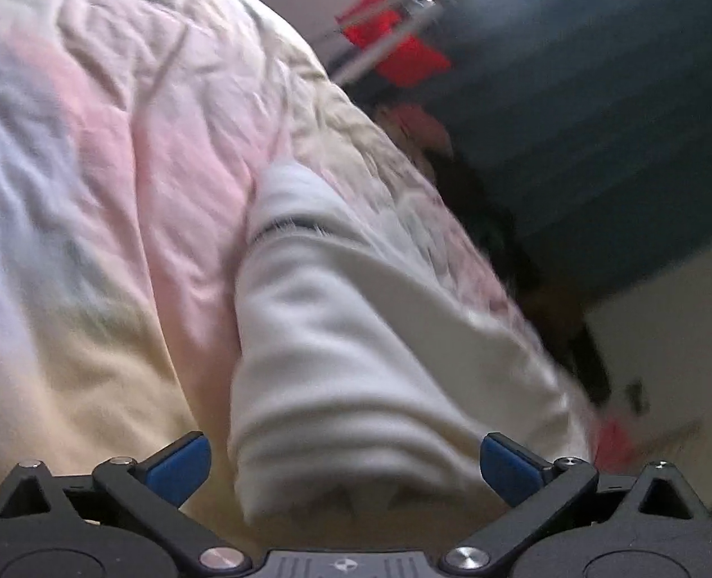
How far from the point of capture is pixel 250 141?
374 millimetres

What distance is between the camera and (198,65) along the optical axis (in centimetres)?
34.7

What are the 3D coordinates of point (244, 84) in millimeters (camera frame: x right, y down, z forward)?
(-117, -225, 404)

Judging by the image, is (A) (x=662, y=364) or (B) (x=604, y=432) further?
(A) (x=662, y=364)

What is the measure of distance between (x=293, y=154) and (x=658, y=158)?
205.2cm

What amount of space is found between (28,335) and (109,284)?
53 millimetres

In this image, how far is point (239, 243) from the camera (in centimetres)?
27.9

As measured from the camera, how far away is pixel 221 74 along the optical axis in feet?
1.23

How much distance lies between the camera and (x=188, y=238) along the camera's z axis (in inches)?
9.83

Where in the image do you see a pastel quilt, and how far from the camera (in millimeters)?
[62,169], 186 millimeters

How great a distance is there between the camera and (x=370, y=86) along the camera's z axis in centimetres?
147.2

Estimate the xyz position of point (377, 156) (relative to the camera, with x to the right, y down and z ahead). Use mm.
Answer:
(35, -214, 650)

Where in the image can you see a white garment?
(343,349)

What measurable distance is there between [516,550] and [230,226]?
0.27 metres

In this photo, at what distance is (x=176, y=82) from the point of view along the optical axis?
31.2 cm

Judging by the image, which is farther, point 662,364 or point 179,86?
point 662,364

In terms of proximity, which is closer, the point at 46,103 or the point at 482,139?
the point at 46,103

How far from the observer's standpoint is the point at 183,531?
6.2 centimetres

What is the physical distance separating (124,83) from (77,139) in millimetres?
90
